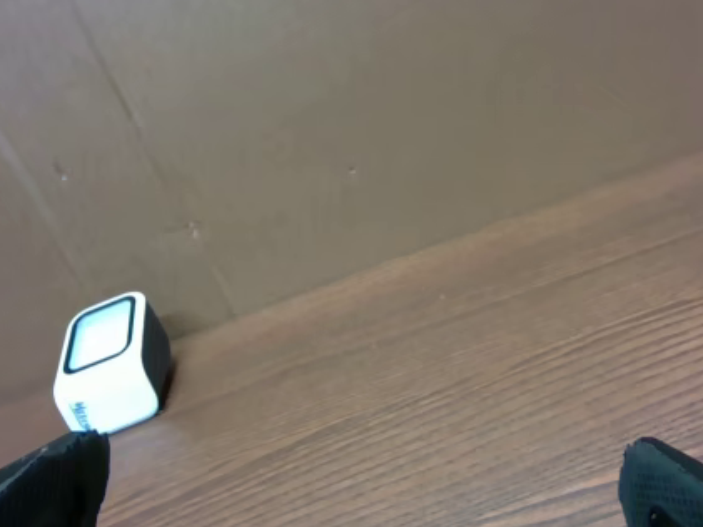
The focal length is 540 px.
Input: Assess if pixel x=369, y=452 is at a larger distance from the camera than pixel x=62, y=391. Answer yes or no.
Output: No
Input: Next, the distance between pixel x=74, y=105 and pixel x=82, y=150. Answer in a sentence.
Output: That's roughly 1.8 in.
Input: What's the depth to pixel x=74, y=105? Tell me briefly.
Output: About 22.4 in from the camera.
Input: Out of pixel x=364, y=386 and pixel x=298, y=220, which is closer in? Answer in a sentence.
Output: Pixel x=364, y=386 is in front.
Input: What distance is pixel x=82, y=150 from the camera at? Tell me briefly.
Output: Approximately 23.1 in.
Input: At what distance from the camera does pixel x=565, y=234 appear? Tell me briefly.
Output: 21.8 in from the camera.
